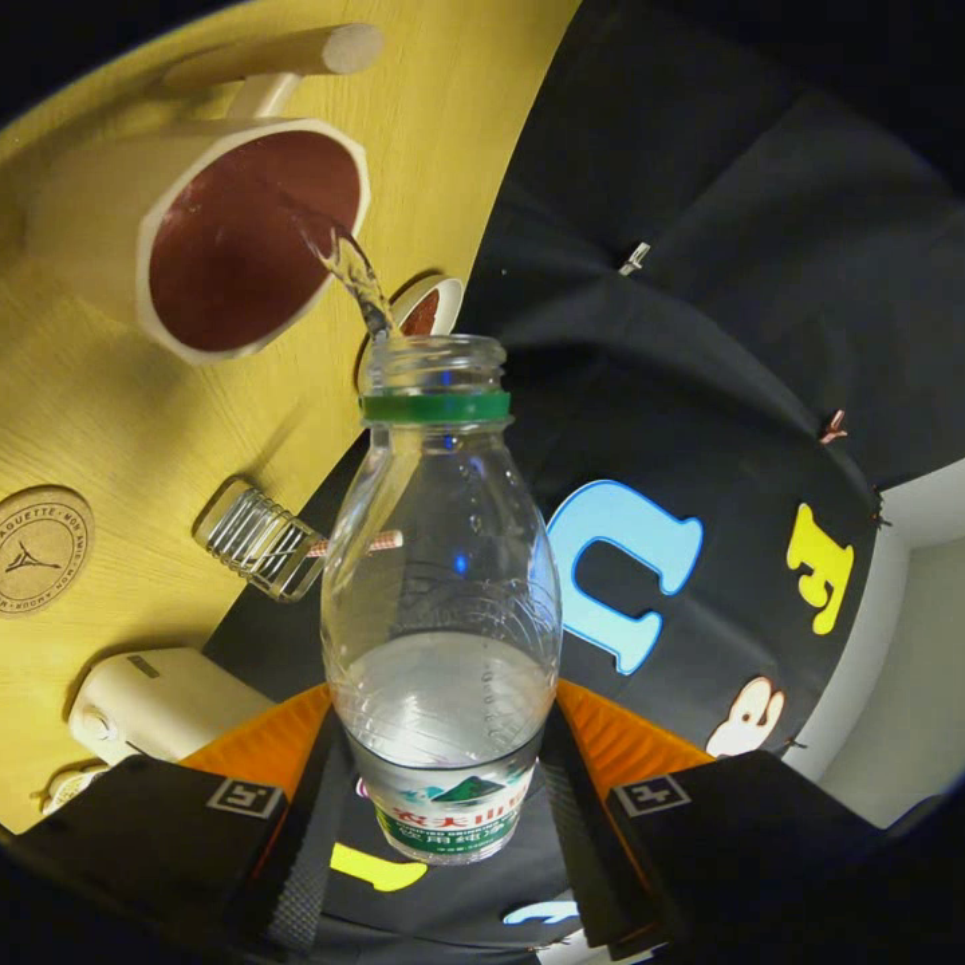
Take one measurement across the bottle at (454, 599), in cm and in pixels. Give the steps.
Physical size ≈ 5.6 cm
Opposite edges: (322, 599), (558, 599)
Size in the image = 558 - 322 = 236 px
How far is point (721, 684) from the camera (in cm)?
68.0
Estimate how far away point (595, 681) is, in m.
0.64
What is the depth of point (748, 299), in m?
0.70
